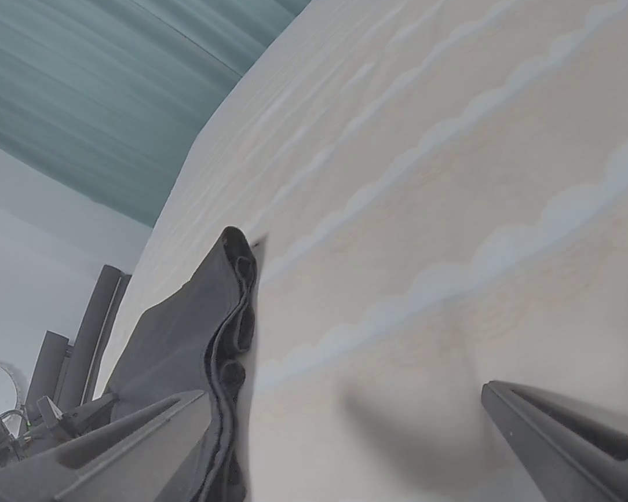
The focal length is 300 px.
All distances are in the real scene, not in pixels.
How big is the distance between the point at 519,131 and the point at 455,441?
0.406 feet

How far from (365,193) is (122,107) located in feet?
6.842

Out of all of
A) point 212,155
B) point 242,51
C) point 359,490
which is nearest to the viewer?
point 359,490

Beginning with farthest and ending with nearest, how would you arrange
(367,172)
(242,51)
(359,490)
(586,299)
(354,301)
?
(242,51), (367,172), (354,301), (359,490), (586,299)

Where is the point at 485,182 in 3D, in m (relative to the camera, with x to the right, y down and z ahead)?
(0.071, -0.028, 0.111)

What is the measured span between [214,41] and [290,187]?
1.584 m

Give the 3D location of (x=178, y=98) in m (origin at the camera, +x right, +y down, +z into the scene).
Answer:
(-0.816, -0.891, 1.587)

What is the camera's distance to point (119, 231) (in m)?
2.264

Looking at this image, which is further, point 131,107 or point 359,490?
point 131,107

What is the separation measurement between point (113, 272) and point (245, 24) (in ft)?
6.454

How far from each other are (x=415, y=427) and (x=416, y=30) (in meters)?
0.281

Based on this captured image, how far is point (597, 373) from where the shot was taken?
5.7cm

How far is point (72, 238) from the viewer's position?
1959 mm

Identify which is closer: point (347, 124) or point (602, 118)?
point (602, 118)

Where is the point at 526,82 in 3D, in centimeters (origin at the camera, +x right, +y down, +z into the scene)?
(10.0, -8.1, 11.1)

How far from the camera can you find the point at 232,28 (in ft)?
4.220

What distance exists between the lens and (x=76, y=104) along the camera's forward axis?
1.544 m

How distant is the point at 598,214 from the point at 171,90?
6.451 ft

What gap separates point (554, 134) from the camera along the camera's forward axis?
93 mm

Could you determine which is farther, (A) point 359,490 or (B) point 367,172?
(B) point 367,172

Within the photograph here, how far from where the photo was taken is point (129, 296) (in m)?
0.786

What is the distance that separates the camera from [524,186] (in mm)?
96

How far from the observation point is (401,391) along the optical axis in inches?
4.02
